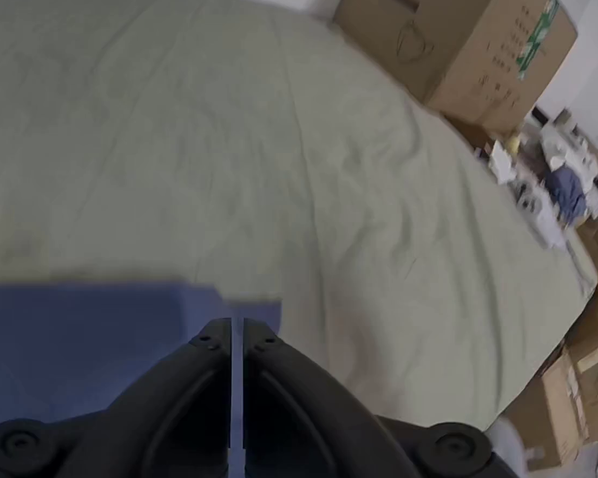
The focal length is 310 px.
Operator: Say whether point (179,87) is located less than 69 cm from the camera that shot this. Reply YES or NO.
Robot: YES
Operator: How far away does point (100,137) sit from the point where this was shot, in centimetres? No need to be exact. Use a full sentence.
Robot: The camera sees point (100,137) at a depth of 26 cm.
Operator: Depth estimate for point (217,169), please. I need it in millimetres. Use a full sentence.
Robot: Point (217,169) has a depth from the camera of 301 mm.
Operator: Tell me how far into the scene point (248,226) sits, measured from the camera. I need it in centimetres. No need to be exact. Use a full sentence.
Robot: The camera is separated from point (248,226) by 28 cm.
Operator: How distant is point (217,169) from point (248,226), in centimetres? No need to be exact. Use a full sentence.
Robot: From point (248,226) to point (217,169) it is 7 cm.
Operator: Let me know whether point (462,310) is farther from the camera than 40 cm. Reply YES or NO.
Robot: NO
